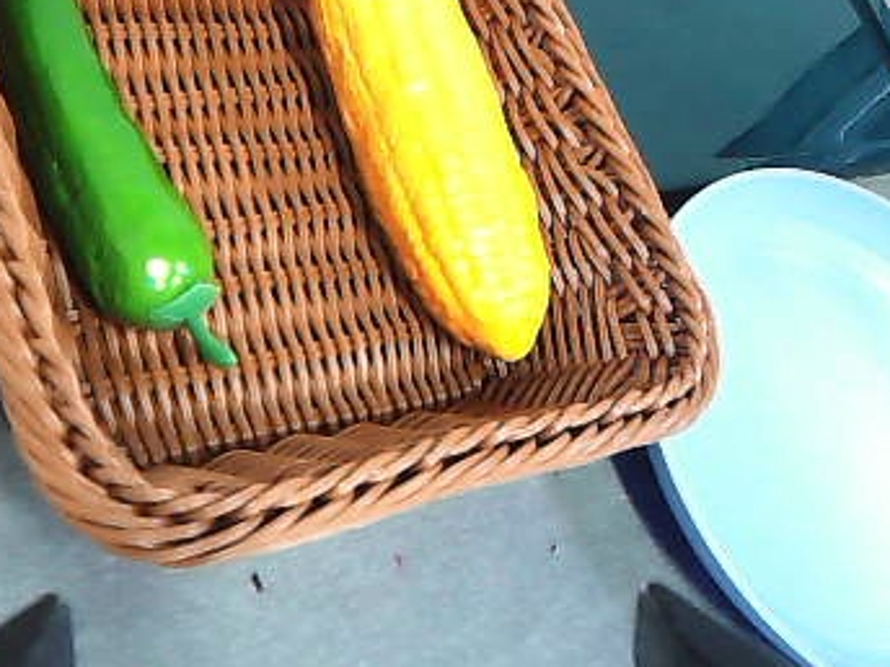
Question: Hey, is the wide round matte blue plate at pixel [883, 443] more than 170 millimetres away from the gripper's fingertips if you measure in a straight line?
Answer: yes

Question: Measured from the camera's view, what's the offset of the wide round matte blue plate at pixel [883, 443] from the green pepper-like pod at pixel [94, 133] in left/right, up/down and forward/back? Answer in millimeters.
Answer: right by 261 millimetres; down by 91 millimetres; forward by 135 millimetres

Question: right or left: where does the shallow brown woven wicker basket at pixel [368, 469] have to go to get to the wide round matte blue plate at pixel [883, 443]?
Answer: right

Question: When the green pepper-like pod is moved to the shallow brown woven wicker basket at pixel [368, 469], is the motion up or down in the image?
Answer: down

